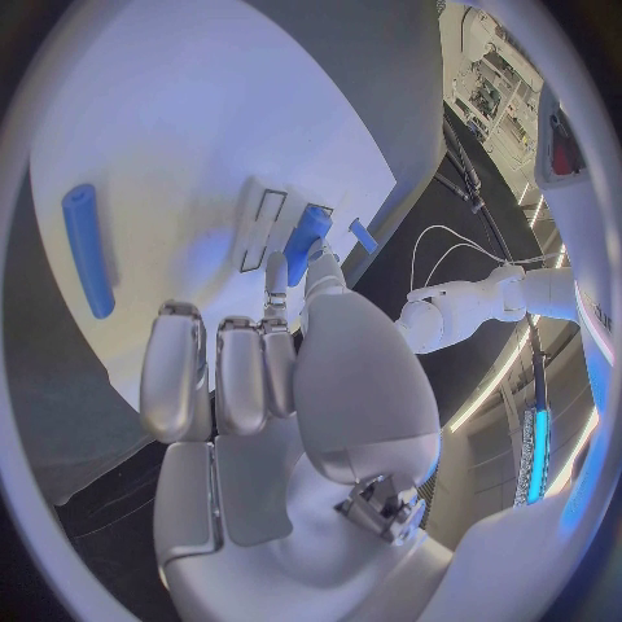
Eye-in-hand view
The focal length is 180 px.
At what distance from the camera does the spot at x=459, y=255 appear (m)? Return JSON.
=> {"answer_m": 0.488}
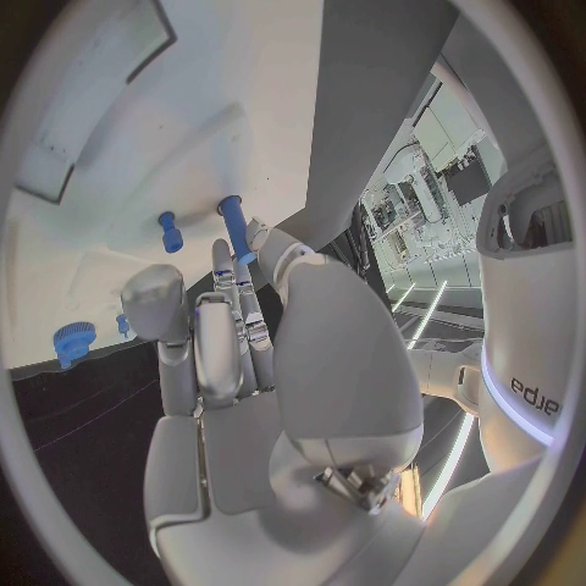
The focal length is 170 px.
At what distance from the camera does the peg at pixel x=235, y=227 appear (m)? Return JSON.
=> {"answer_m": 0.114}
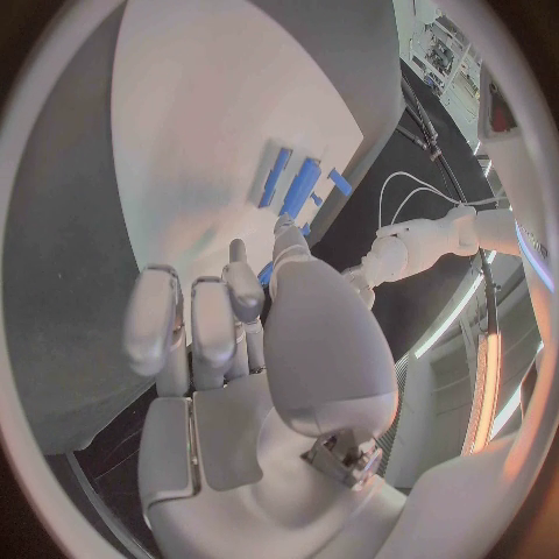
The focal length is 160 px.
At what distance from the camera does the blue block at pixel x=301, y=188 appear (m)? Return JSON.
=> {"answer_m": 0.153}
